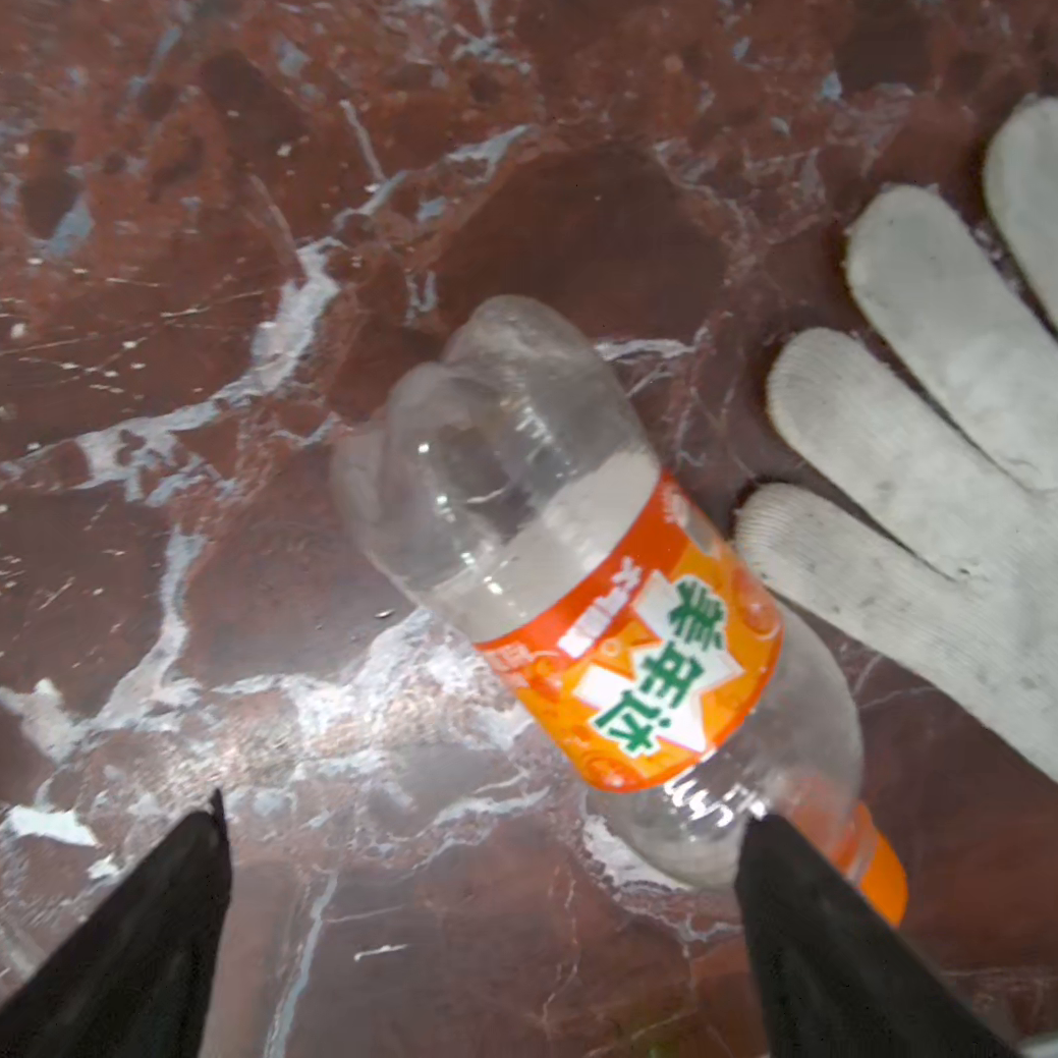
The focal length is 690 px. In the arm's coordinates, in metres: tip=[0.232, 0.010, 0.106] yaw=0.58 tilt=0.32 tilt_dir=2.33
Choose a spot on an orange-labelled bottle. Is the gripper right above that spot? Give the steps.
Orange-labelled bottle: pixel (623, 652)
Where the gripper would land: (481, 675)
Error right in the image ~ 0.027 m
Error up in the image ~ 0.010 m
Image right, in the arm's axes = (cos(yaw), sin(yaw)) = (cos(0.58), sin(0.58)) = (0.836, 0.548)
Image up, in the arm's axes = (-sin(yaw), cos(yaw)) = (-0.548, 0.836)
Move = error right * image right + error up * image up = 0.027 * (0.836, 0.548) + 0.010 * (-0.548, 0.836) = (0.017, 0.023) m
Target = tip + move = (0.232, 0.010) + (0.017, 0.023) = (0.249, 0.033) m
Distance to move = sqrt(0.017**2 + 0.023**2) = 0.029 m
Lined up (within 0.02 m)? 0.029 >= 0.02, so no
